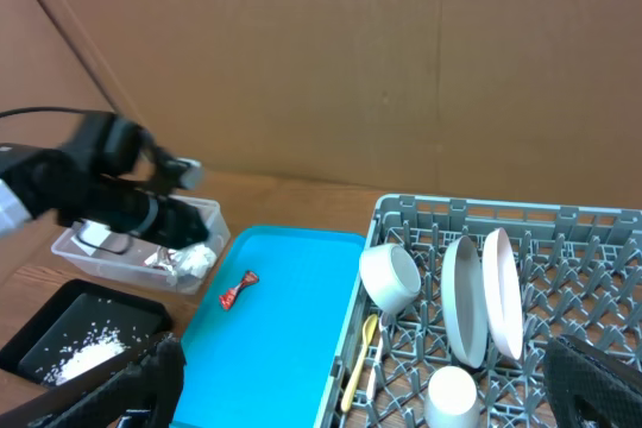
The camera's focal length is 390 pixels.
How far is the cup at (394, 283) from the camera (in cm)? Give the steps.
Actual size ≈ 10.4 cm
Opposite edges: (373, 247), (407, 305)
Size in pixels = √((407 - 373)² + (305 - 247)²) = 67 px
Depth = focal length · actual size / size in pixels = 390 · 10.4 / 67 = 60.5 cm
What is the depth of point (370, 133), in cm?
80.4
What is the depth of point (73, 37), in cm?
89.4
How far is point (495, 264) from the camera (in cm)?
49.4
